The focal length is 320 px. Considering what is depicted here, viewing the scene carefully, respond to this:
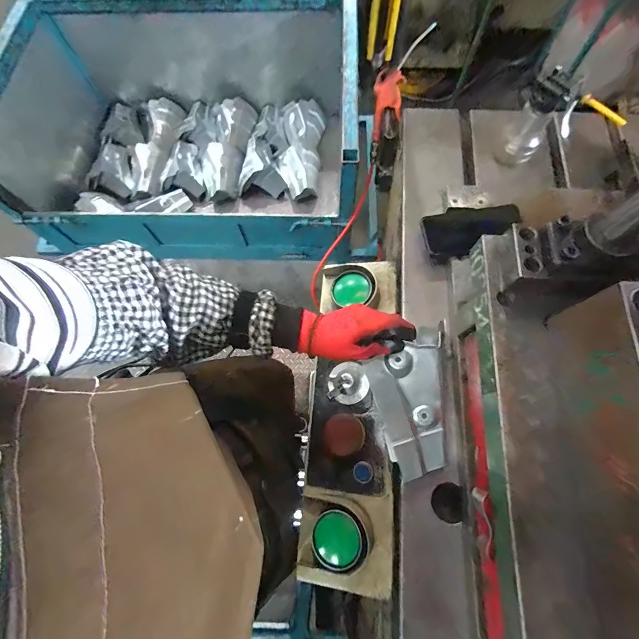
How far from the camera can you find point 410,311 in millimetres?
532

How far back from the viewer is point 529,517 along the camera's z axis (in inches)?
12.52

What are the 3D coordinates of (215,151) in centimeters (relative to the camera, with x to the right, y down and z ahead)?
(-38.2, -61.5, 117.1)

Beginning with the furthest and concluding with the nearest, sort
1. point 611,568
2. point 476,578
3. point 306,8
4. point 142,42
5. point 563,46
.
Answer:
point 563,46 → point 142,42 → point 306,8 → point 476,578 → point 611,568

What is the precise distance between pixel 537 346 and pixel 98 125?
1701 mm

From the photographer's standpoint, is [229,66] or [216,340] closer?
[216,340]

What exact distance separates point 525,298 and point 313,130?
108.0 centimetres

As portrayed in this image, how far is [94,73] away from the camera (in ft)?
3.82

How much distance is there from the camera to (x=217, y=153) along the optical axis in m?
1.18

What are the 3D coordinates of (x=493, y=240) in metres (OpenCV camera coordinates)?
(0.226, -0.103, 0.415)

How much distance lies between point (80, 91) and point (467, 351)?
160.9cm

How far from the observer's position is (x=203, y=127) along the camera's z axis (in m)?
1.19

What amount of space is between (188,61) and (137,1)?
0.22 meters

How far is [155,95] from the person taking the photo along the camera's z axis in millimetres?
1254

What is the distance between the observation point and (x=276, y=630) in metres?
0.76

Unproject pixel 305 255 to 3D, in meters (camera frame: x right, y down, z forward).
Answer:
(-0.046, -0.217, 1.082)

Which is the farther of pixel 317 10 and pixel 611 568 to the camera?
pixel 317 10

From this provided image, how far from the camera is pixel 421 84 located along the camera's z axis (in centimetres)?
215.5

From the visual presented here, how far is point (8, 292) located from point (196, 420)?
13.9cm

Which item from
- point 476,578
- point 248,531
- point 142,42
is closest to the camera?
point 248,531

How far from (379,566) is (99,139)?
1467 mm

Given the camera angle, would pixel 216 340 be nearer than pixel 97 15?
Yes

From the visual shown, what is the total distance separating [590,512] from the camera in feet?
0.96
